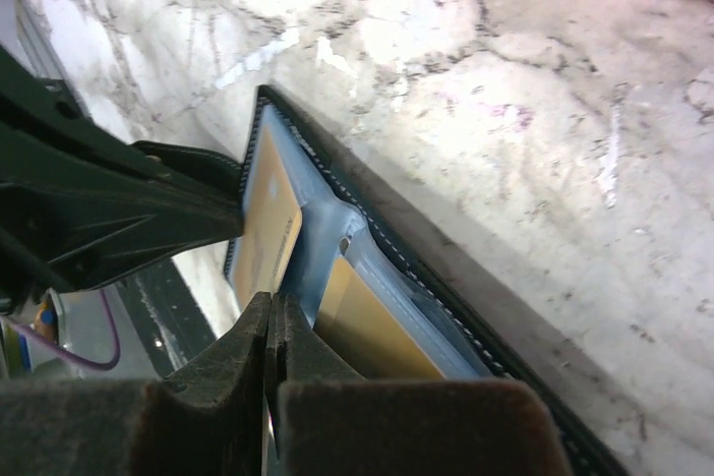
The distance from the fingertips to the tan credit card at column 359, row 329 is 38 millimetres.
In the photo, the card holder at column 344, row 225 is found to the right of the gripper.
